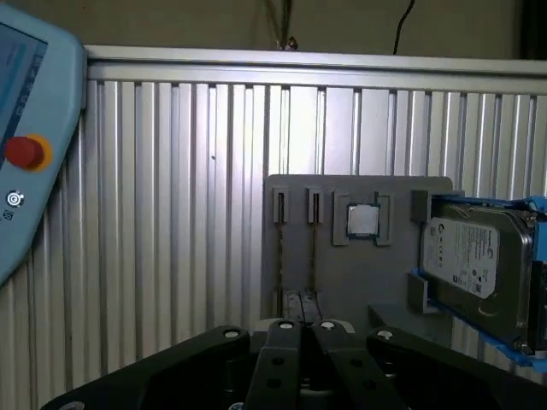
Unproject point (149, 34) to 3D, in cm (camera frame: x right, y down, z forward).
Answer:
(-40.2, -56.1, 107.6)

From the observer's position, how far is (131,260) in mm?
374

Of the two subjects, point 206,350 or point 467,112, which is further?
point 467,112

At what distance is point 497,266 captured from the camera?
0.252m

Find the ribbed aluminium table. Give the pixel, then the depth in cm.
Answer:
(171, 213), 37.2 cm

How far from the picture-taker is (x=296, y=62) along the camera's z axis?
360mm

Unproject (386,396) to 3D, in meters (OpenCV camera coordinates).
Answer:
(0.024, 0.041, 0.072)

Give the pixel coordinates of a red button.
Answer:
[21, 151]

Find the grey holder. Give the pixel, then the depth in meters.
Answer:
(359, 274), 0.373 meters

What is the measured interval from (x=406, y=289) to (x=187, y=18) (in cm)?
107.8

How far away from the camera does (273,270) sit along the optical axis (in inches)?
14.55

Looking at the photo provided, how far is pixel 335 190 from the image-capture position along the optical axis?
36.3 cm

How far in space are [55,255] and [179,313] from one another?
0.152 m

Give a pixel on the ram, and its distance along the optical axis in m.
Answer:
(313, 256), 0.367 m

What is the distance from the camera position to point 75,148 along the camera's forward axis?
0.363 m

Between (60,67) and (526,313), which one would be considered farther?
(60,67)

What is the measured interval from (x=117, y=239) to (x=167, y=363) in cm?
31.7

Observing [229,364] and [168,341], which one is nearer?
[229,364]

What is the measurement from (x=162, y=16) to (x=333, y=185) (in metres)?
1.016

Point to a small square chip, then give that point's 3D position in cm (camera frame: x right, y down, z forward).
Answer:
(361, 219), at (9.2, 1.1, 35.7)

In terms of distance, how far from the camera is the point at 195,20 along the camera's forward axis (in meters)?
1.076

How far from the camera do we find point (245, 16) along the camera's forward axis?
1.077 metres
